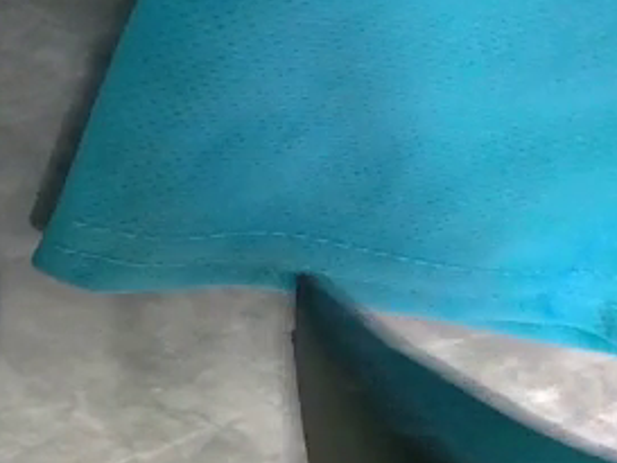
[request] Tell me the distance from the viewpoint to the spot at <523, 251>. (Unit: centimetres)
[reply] 16.1cm
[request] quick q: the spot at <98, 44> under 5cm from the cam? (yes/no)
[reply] no
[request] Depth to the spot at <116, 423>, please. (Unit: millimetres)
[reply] 187mm
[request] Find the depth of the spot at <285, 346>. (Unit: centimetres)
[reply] 18.0cm
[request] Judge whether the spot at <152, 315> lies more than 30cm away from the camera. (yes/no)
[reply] no
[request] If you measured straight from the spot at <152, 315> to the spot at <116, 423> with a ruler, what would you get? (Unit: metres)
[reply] 0.038m
